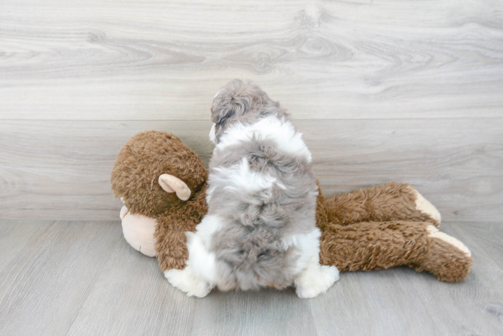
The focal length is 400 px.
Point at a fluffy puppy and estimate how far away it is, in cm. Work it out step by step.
Pixel: (256, 204)
Endpoints: (254, 85), (257, 287)
Apparent size = sqrt((257 - 254)^2 + (287 - 85)^2) = 202 px
Real size ≈ 25.7 cm
Depth = focal length * real size / apparent size = 400 * 25.7 / 202 = 50.9 cm
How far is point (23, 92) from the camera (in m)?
0.65
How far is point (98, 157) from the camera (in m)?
0.68
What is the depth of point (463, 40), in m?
0.62
